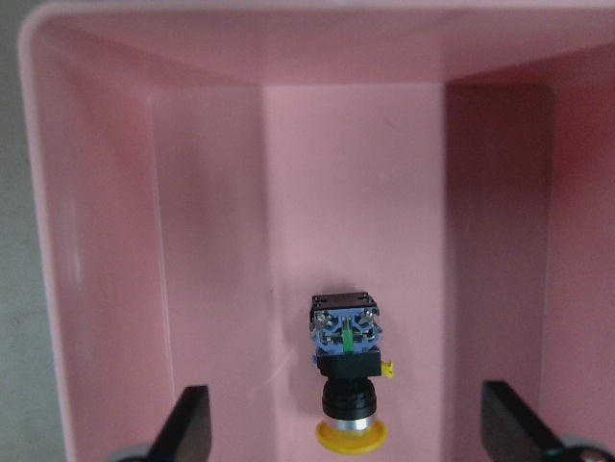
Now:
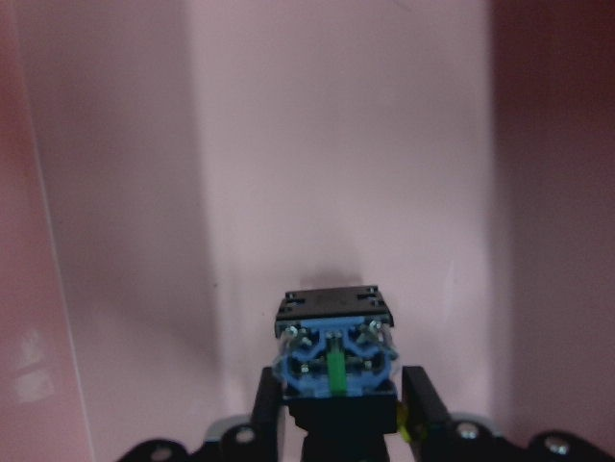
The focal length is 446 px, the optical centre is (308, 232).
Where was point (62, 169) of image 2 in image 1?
[176, 213]
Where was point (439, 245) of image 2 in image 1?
[413, 268]
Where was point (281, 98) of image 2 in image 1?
[320, 175]
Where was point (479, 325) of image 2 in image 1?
[436, 318]
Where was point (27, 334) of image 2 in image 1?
[152, 319]
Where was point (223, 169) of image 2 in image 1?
[281, 217]
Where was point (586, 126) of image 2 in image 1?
[500, 199]
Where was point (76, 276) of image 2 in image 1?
[178, 283]
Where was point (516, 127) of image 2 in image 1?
[460, 198]
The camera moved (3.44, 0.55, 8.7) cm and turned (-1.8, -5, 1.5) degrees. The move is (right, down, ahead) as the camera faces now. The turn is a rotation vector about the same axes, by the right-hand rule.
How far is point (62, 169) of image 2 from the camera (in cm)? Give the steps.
Same point in image 1: (176, 213)
Lens distortion: small
Without the rotation = (176, 213) rotated by (1.8, 5, -1.5) degrees = (217, 202)
Disparity in x = 217 - 62 = 155 px
Pixels from centre = 217 - 308 = -91 px
Depth = (focal length * move right - pixels from centre * move ahead) / disparity = (446 * 3.44 - (-91) * 8.7) / 155 = (1534.24 - (-791.7)) / 155 = 2325.94 / 155 = 15.0 cm
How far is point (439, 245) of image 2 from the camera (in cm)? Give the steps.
Same point in image 1: (413, 268)
Lens distortion: small
Without the rotation = (413, 268) rotated by (1.8, 5, -1.5) degrees = (456, 251)
Disparity in x = 456 - 439 = 17 px
Pixels from centre = 456 - 308 = 148 px
Depth = (focal length * move right - pixels from centre * move ahead) / disparity = (446 * 3.44 - 148 * 8.7) / 17 = (1534.24 - 1287.6) / 17 = 246.64 / 17 = 14.5 cm
